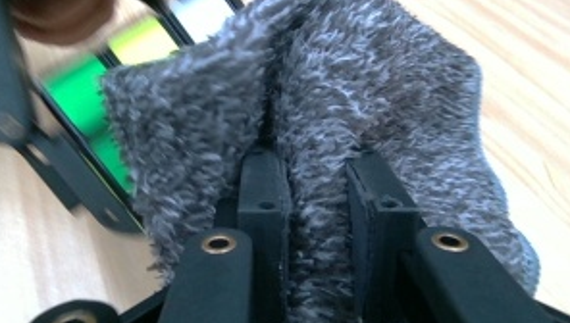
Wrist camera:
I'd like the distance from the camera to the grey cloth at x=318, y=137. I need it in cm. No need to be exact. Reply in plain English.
The grey cloth at x=318, y=137 sits 9 centimetres from the camera.
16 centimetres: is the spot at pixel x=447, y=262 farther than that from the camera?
No.
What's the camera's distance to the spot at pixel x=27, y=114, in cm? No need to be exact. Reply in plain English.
The spot at pixel x=27, y=114 is at a depth of 11 centimetres.
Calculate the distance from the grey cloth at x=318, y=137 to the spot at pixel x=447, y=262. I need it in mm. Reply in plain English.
The estimated distance from the spot at pixel x=447, y=262 to the grey cloth at x=318, y=137 is 39 millimetres.
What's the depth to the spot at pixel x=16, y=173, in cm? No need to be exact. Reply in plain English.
The spot at pixel x=16, y=173 is at a depth of 22 centimetres.
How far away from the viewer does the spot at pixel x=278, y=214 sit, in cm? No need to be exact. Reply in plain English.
The camera is separated from the spot at pixel x=278, y=214 by 7 centimetres.
